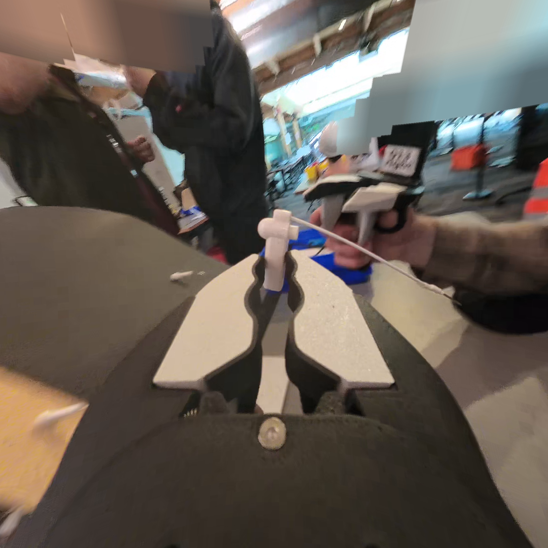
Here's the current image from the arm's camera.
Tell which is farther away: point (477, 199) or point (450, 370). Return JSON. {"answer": "point (477, 199)"}
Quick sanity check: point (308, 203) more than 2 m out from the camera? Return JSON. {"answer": true}
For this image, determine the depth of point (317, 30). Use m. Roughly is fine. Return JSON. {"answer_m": 3.3}
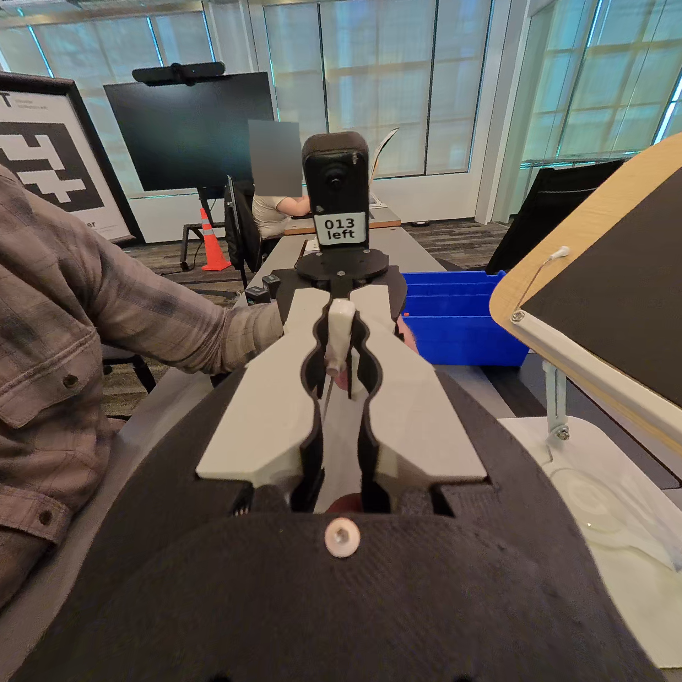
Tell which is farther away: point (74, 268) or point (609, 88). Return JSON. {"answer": "point (609, 88)"}
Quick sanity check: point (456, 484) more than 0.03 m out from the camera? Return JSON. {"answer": true}
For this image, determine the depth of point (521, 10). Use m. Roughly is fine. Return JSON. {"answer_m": 3.5}
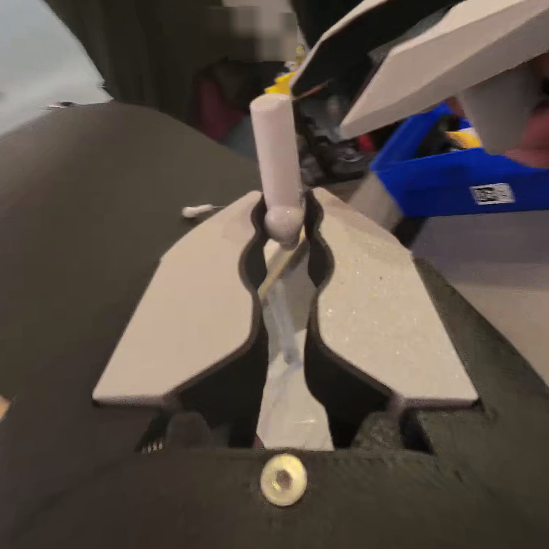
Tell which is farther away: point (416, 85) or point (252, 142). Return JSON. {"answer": "point (252, 142)"}
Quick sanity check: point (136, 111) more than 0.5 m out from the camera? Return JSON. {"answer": false}
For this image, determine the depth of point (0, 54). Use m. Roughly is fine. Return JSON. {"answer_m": 3.5}
